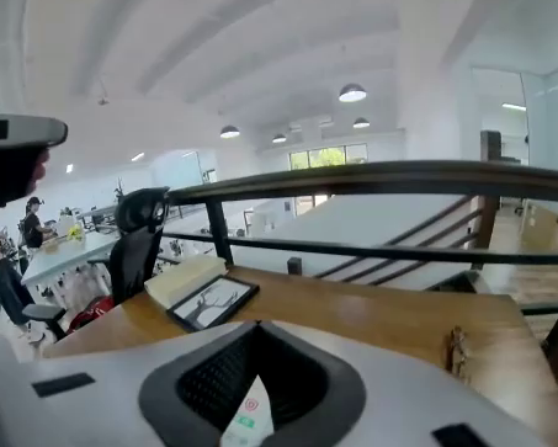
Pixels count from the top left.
1. what is distance of pixel (414, 281) to the camera
(A) 1.66 m (B) 0.99 m (C) 2.79 m
(A) 1.66 m
2. need distance pixel (291, 89) to pixel (302, 57)
(A) 4.16 m (B) 1.25 m (C) 0.69 m (D) 2.28 m
(B) 1.25 m
3. Range to pixel (192, 92)?
(A) 7.88 m (B) 15.88 m (C) 3.91 m (D) 32.03 m
(C) 3.91 m
4. Pixel (291, 89) — depth?
(A) 7.15 m (B) 4.46 m
(B) 4.46 m
5. Tell me the distance between the camera and pixel (302, 57).
(A) 6.41 m (B) 12.72 m (C) 3.23 m
(C) 3.23 m
6. distance pixel (192, 92) and pixel (157, 202)
(A) 1.05 m (B) 10.61 m (C) 4.91 m (D) 2.27 m
(C) 4.91 m
7. Compared with pixel (319, 229), is pixel (157, 202) closer to the camera?
(A) No (B) Yes
(B) Yes
